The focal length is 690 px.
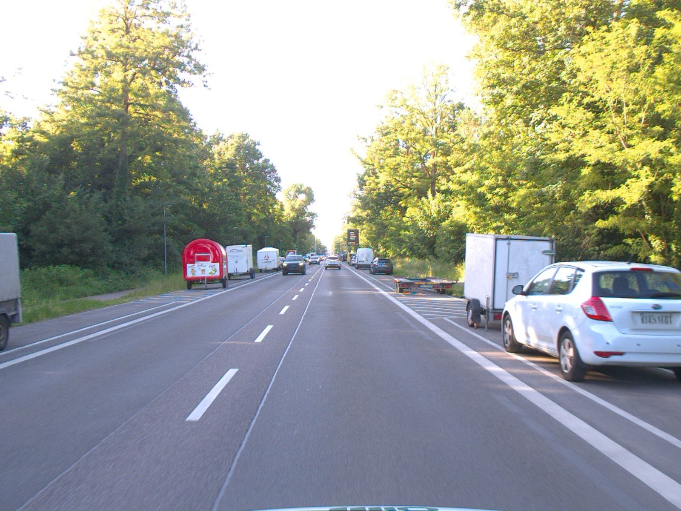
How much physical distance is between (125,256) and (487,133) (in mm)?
23632

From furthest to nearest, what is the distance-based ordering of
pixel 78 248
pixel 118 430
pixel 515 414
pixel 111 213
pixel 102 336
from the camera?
pixel 111 213 > pixel 78 248 > pixel 102 336 > pixel 515 414 > pixel 118 430

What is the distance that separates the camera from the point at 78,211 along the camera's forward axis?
3601 cm

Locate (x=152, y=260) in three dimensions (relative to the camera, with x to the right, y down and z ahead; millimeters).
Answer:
(-14679, 365, 53739)

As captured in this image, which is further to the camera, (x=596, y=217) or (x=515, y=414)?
(x=596, y=217)

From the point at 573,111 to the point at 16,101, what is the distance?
2189cm

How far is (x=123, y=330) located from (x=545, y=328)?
9.36 meters

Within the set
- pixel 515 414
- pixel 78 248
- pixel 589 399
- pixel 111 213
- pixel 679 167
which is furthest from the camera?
pixel 111 213

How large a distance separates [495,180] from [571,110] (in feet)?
43.4

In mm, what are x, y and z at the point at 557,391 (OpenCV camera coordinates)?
(2538, 1520, 8008)

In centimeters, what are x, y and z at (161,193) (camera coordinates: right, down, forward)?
(-1196, -391, 4591)

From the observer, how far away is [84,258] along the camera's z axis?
119ft

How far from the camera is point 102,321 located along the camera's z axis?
18055 mm

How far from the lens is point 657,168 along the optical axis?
80.4ft

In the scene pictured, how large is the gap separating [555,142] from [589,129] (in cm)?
191

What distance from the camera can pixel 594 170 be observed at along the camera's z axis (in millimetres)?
26508

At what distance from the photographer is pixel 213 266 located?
116 ft

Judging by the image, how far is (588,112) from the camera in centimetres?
2767

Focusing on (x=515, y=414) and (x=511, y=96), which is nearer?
(x=515, y=414)

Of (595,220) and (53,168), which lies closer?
(595,220)

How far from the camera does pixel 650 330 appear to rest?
24.1 ft

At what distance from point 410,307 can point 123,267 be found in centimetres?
2504

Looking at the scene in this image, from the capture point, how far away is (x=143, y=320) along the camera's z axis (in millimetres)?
17775
